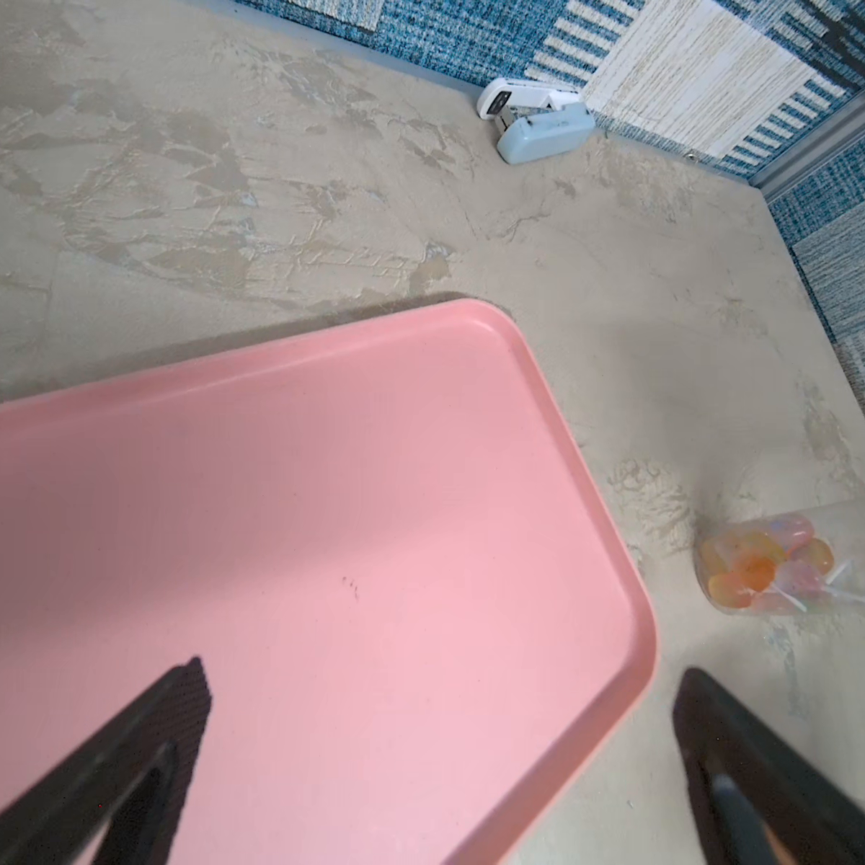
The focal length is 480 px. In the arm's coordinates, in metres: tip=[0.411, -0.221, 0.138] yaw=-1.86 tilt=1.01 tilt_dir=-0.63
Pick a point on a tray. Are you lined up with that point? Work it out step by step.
Tray: at (318, 509)
Spot straight below the gripper: (305, 685)
Error right in the picture ≈ -0.002 m
Error up in the picture ≈ 0.064 m
Picture right, in the arm's axes = (cos(yaw), sin(yaw)) = (cos(-1.86), sin(-1.86)) = (-0.285, -0.958)
Picture up, in the arm's axes = (-sin(yaw), cos(yaw)) = (0.958, -0.285)
Move = error right * picture right + error up * picture up = -0.002 * (-0.285, -0.958) + 0.064 * (0.958, -0.285) = (0.062, -0.016) m
Goal = tip + move = (0.411, -0.221) + (0.062, -0.016) = (0.473, -0.237) m
Length of the move = sqrt(0.062^2 + (-0.016)^2) = 0.064 m
Lined up (within 0.02 m)? 0.064 >= 0.02, so no
